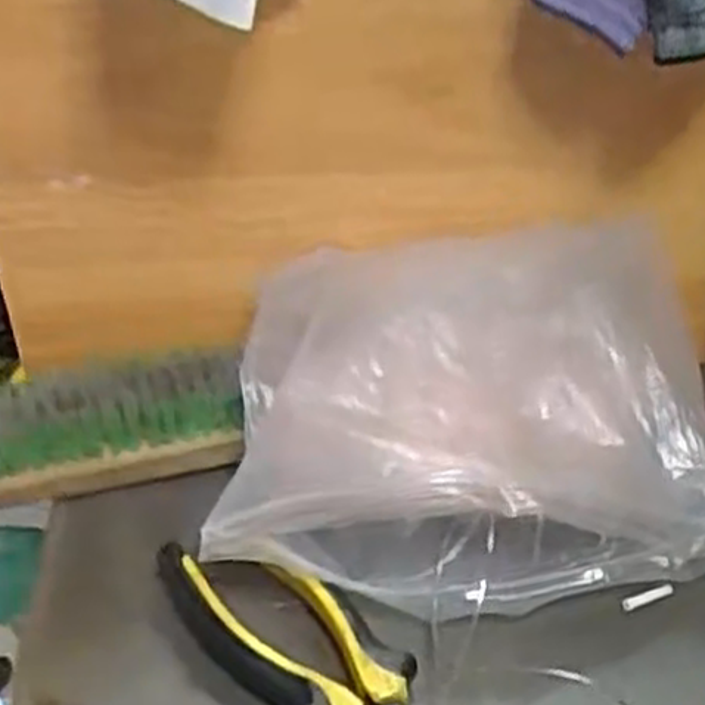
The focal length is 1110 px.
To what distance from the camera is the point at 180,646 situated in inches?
16.44

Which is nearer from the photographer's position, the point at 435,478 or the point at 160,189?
the point at 435,478

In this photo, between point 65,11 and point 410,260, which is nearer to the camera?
point 65,11

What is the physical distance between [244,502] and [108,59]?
174mm

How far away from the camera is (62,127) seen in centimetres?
45.7

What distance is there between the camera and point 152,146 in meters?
0.46

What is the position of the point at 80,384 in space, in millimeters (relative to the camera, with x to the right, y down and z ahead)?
(-114, 14, 488)

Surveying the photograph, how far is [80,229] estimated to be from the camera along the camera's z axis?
0.48 m

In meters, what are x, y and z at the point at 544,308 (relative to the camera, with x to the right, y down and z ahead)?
(0.079, -0.018, 0.452)

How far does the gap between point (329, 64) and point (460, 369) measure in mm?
130

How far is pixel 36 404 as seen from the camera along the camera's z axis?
1.577 ft

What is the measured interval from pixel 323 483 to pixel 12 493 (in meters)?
0.15

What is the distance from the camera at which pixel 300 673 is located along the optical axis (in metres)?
0.39

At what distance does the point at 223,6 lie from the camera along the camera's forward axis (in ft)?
1.18

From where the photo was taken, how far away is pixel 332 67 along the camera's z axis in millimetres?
449

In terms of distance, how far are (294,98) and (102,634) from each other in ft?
0.73

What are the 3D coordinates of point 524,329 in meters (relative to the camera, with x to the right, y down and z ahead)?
(0.070, -0.009, 0.448)

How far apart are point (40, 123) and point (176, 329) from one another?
0.334 ft

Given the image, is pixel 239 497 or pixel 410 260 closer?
pixel 239 497

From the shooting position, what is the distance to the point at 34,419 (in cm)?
47.8

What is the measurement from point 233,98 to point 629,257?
0.17m
